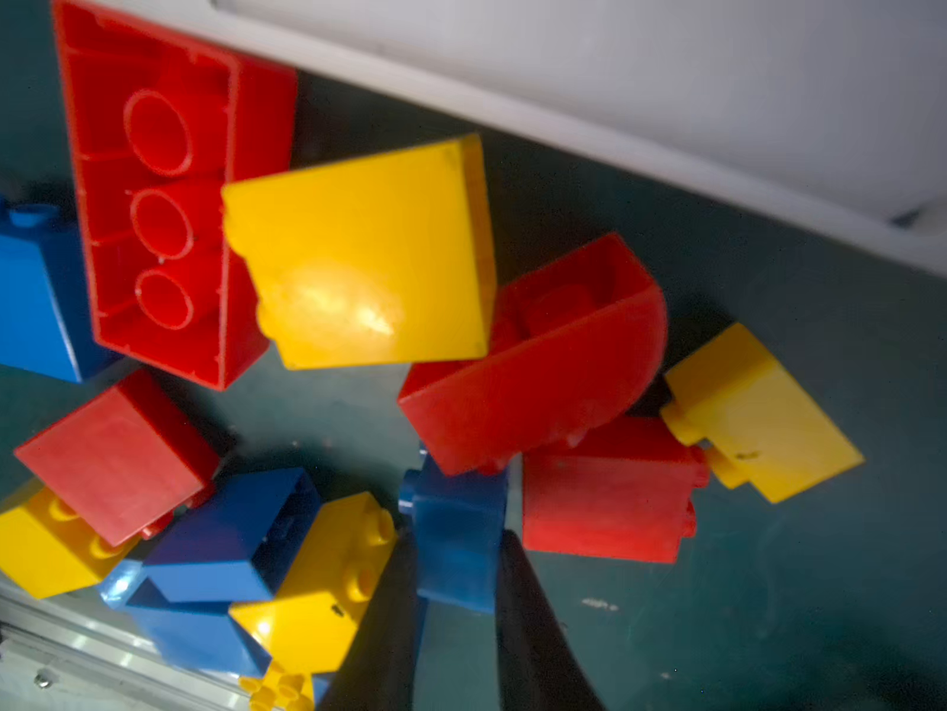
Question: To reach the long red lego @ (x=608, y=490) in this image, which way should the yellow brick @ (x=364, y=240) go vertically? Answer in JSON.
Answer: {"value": "down"}

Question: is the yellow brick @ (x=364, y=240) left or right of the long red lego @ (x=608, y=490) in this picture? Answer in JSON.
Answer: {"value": "left"}

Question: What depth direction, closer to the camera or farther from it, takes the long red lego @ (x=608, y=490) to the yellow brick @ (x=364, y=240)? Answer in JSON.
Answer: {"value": "closer"}

